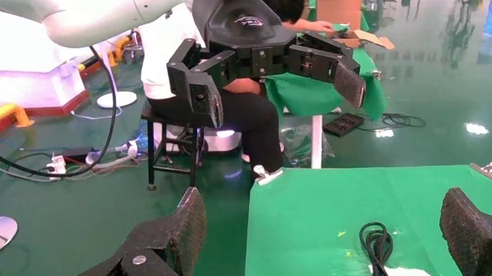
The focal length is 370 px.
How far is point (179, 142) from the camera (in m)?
1.891
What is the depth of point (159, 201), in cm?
170.5
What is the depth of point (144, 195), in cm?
173.4
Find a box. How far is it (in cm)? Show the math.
Position in the image: (338, 4)
Endpoints: (317, 9), (361, 9)
Apparent size = 361 - 317 = 44 px
True size: about 38.5 cm
Depth = focal length * true size / apparent size = 370 * 38.5 / 44 = 323.8 cm
